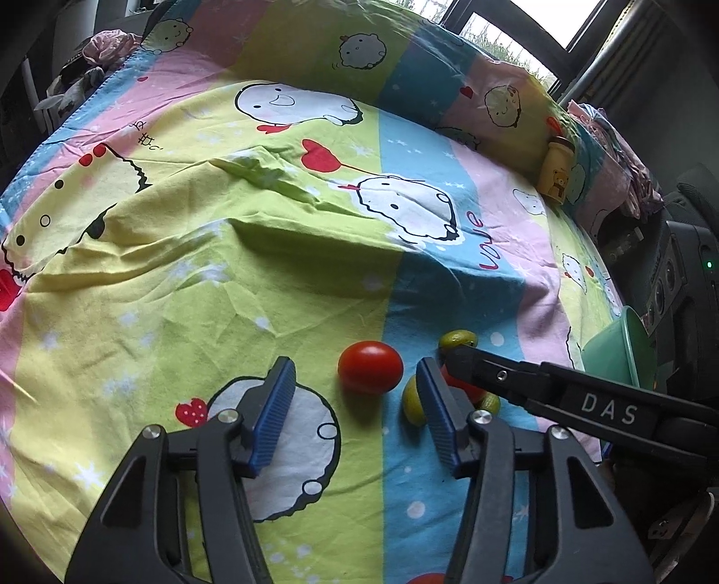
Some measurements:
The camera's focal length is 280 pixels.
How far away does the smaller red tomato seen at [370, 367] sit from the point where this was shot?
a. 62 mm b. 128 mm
b
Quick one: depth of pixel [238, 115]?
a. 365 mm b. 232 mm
b
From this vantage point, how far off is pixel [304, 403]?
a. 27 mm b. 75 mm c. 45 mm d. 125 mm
d
